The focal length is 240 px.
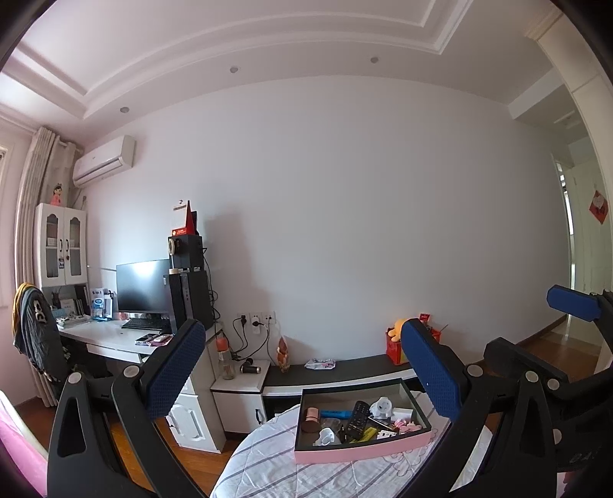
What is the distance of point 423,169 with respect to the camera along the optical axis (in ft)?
4.965

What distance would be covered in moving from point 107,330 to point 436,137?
2925 mm

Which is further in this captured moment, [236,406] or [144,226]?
[144,226]

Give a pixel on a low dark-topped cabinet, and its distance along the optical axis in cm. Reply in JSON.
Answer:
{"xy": [345, 369], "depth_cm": 131.8}

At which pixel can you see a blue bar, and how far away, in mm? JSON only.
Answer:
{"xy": [337, 413], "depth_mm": 484}

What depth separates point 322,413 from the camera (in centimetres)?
49.4

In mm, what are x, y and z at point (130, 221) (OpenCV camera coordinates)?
(-1398, -255, 1559)

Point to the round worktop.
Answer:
(267,468)

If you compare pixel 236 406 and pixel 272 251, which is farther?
pixel 272 251

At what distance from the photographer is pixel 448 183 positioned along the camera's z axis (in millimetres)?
1504

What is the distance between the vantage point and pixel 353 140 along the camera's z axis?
5.031 feet

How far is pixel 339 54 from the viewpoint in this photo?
4.228ft

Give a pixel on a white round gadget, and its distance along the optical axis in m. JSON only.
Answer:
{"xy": [379, 407], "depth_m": 0.440}

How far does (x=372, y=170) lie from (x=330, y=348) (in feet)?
4.102

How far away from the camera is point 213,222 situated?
1.531m

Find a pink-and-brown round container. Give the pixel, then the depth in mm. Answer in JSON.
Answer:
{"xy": [311, 417], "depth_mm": 449}

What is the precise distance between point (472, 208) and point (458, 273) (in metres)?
0.538

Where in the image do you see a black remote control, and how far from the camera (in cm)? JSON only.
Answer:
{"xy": [355, 419], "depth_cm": 43.2}

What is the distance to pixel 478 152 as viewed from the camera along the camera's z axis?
1.504m

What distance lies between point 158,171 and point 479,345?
9.849 ft

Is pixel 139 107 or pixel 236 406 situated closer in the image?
pixel 236 406

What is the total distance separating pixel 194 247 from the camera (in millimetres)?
1304

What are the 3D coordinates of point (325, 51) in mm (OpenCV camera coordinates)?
(176, -1469, 1257)
